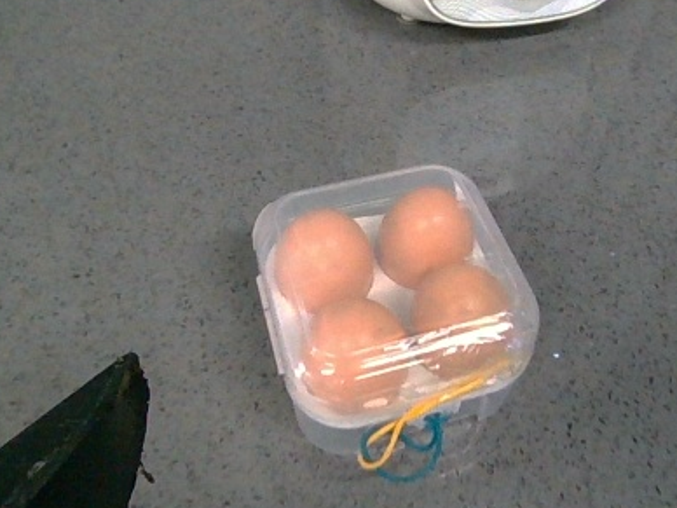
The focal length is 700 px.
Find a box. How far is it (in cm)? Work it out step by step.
Pixel: (440, 339)
Endpoints: (270, 338), (518, 267)
Size in the image = √((518 − 270)² + (338 − 267)²) = 258 px
Actual size ≈ 9.9 cm
Depth = focal length × actual size ÷ size in the image = 700 × 9.9 ÷ 258 = 26.9 cm
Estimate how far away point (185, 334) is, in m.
0.314
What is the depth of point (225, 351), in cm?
31.0
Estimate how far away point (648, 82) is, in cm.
45.8
